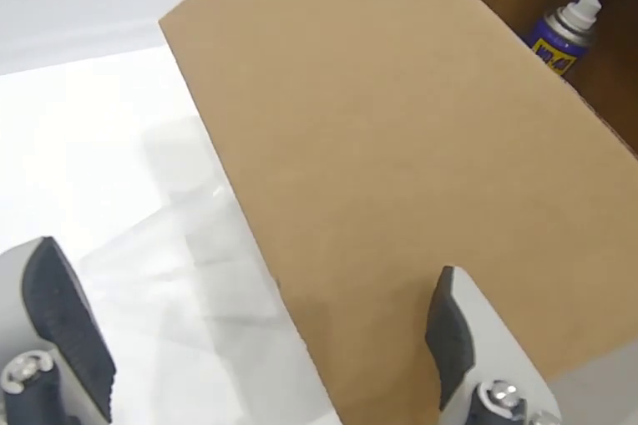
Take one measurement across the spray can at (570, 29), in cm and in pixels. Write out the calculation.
True size ≈ 4.0 cm
Opposite edges: (552, 11), (588, 47)
Apparent size = √((588 - 552)² + (47 - 11)²) = 51 px
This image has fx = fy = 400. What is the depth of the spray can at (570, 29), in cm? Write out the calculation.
Distance = focal length · true size / apparent size = 400 · 4.0 / 51 = 31.4 cm
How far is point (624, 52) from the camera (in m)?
0.337
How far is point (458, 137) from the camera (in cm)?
13.3
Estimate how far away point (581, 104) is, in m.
0.129
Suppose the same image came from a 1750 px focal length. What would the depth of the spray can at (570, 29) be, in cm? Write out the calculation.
Distance = focal length · true size / apparent size = 1750 · 4.0 / 51 = 137.3 cm
